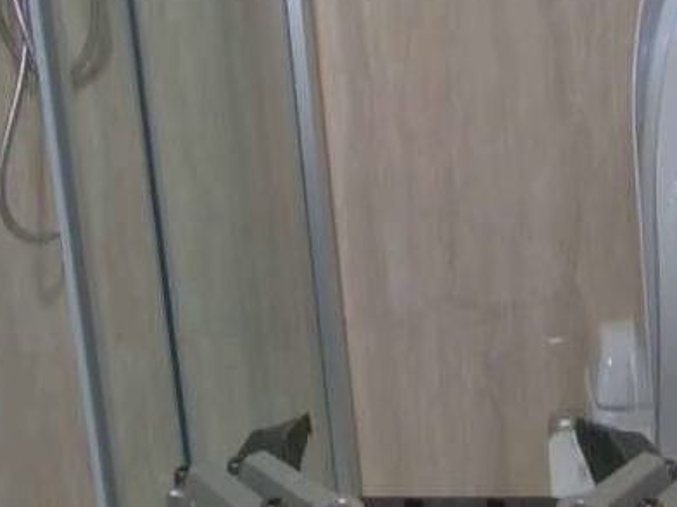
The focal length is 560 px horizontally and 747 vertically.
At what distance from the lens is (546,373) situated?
0.781 meters

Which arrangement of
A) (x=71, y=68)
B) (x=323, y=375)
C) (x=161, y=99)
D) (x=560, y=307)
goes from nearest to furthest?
(x=71, y=68)
(x=161, y=99)
(x=560, y=307)
(x=323, y=375)

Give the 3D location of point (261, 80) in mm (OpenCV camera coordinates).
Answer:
(-104, -181, 803)

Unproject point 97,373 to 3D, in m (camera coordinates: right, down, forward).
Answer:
(-0.194, 0.074, 0.491)

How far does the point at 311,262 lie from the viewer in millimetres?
893

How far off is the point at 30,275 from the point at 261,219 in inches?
21.01

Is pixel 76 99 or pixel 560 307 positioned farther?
pixel 560 307

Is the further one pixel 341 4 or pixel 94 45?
pixel 341 4

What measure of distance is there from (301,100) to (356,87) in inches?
3.35

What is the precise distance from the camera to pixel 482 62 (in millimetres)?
802

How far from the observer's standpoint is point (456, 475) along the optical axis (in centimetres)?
82.7

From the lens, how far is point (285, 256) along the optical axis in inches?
33.23

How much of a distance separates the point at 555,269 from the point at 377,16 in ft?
1.283

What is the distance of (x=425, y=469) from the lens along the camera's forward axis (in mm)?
843

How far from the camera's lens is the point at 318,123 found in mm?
885

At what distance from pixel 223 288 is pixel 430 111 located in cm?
36.6

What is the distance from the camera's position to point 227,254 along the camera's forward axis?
2.245ft

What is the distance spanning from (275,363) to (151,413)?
25.9cm

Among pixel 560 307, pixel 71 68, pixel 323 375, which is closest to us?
pixel 71 68

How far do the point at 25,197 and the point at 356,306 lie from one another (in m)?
0.626

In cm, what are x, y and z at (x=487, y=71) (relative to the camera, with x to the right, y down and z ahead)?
(21.9, -20.1, 80.0)

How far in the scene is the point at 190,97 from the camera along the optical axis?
2.045ft

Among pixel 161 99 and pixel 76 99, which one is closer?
pixel 76 99
